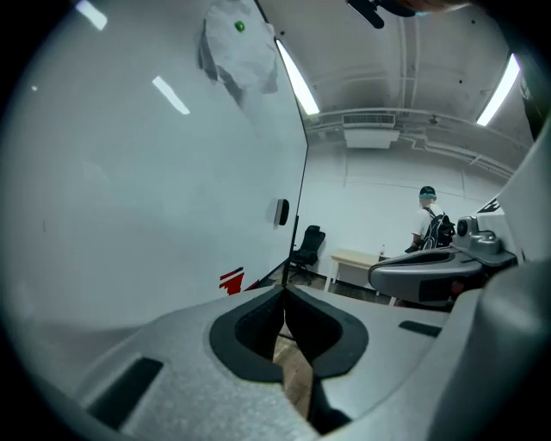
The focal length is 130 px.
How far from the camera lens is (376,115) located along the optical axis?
1400 millimetres

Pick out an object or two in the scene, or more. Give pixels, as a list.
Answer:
- person (425, 226)

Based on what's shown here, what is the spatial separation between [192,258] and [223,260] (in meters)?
0.088

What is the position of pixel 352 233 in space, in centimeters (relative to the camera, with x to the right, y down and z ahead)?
(140.0, 26.3, 226.3)

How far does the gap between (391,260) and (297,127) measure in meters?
0.763

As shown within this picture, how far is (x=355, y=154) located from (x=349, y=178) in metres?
0.561

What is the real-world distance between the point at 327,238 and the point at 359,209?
82.6 centimetres

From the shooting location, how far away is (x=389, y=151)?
6.358ft

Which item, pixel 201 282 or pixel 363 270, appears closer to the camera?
pixel 201 282

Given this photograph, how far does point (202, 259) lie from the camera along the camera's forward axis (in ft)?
0.734

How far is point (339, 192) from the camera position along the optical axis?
2.444m

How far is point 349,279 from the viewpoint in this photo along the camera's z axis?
223.9 centimetres

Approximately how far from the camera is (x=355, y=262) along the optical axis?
4.733ft

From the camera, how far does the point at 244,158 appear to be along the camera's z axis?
291 millimetres

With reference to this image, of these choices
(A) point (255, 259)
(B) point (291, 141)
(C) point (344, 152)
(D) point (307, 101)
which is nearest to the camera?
(A) point (255, 259)

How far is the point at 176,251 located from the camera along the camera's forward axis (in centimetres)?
17.0

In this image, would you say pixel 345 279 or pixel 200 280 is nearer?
pixel 200 280

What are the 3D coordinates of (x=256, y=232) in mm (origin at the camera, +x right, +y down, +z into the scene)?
(-70, 40, 418)
